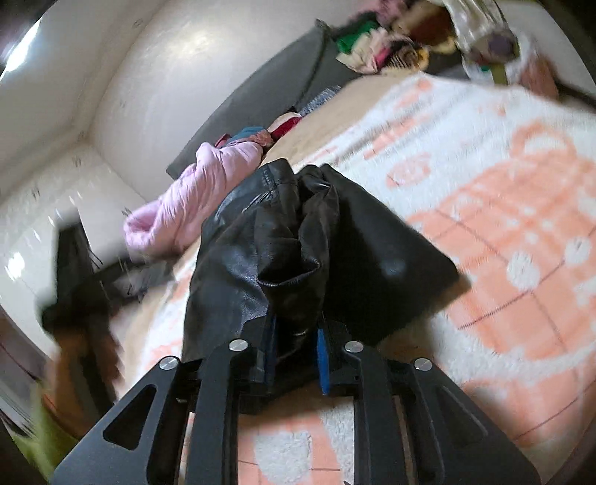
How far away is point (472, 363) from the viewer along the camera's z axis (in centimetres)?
8.6

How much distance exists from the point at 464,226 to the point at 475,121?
0.603 ft

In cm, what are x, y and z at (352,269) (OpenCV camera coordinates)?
(3.5, 1.5, 14.1)

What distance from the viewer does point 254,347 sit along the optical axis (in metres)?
0.076

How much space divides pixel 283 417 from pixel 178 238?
115.4cm

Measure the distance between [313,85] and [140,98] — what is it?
75.46 inches

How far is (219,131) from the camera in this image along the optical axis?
1864 millimetres

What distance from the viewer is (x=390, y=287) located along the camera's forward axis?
4.84 inches

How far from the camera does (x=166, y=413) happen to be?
1.69 inches

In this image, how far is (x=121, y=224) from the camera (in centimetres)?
210.6

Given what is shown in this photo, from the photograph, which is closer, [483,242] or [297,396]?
[483,242]

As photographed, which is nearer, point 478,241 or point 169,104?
point 478,241

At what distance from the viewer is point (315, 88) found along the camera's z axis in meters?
1.520

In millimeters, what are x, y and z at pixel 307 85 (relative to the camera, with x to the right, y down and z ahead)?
(87, -1280, 1517)

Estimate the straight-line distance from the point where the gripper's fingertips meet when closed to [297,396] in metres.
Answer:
0.084

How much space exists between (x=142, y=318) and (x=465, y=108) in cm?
135.9

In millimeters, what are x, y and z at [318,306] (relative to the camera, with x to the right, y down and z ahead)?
(10, 28, 102)

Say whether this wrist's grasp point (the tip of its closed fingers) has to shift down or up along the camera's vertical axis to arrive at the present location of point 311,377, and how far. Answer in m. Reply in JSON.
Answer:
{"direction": "down", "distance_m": 0.051}

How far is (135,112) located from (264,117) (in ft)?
5.370

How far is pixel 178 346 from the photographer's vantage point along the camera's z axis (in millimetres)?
379

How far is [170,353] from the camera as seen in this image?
38.6 centimetres

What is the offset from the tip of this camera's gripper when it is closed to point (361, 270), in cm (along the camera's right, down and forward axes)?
(3.9, -2.2, 0.8)

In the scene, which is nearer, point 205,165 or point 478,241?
point 478,241

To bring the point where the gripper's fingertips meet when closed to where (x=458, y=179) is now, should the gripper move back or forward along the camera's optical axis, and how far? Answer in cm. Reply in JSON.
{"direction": "forward", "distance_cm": 4.8}

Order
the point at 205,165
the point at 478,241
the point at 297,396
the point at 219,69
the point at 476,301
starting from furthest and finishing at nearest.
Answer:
the point at 219,69, the point at 205,165, the point at 297,396, the point at 478,241, the point at 476,301

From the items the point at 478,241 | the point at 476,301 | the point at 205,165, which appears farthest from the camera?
the point at 205,165

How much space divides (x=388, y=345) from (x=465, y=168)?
18.8 cm
